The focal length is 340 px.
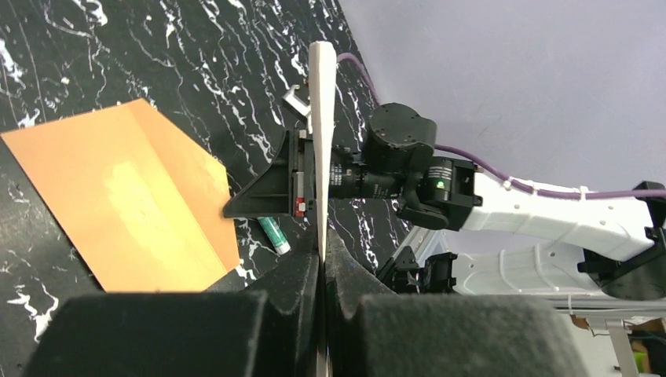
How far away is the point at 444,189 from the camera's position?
364mm

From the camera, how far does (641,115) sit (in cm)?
59.0

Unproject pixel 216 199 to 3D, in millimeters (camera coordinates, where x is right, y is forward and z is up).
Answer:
(-139, 428, -10)

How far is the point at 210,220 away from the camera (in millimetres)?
417

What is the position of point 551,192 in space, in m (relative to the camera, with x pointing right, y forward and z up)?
(0.246, 0.369, -0.001)

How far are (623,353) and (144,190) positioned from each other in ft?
3.33

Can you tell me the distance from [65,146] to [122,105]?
74 millimetres

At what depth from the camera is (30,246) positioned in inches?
11.30

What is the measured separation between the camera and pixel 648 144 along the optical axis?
60.0 centimetres

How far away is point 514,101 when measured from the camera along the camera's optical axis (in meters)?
0.69

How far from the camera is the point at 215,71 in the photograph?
1.540 ft

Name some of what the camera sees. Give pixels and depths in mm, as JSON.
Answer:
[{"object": "letter", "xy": [320, 142], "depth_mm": 113}, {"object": "glue stick", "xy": [275, 234], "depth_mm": 467}]

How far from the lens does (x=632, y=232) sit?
0.35 metres

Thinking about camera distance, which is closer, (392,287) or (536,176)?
(392,287)

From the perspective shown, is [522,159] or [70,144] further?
[522,159]

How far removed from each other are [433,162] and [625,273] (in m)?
0.25

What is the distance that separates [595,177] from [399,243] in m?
0.41

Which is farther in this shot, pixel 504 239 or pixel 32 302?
pixel 504 239
